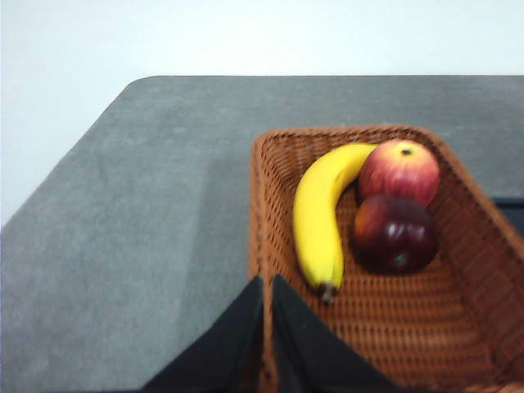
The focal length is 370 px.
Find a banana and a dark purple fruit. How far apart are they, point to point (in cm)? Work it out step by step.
Banana: pixel (316, 221), depth ≈ 30.4 cm
Dark purple fruit: pixel (395, 234), depth ≈ 28.0 cm
Gap in the image plane ≈ 5.6 cm
Depth gap = 30.4 − 28.0 = 2.4 cm
Straight-line distance = √(gap in the image plane² + depth gap²) = √(5.6² + 2.4²) = 6.1 cm
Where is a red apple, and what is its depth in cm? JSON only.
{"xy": [399, 169], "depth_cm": 32.3}
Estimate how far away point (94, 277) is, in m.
0.320
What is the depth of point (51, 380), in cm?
24.8
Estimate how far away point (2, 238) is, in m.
0.359
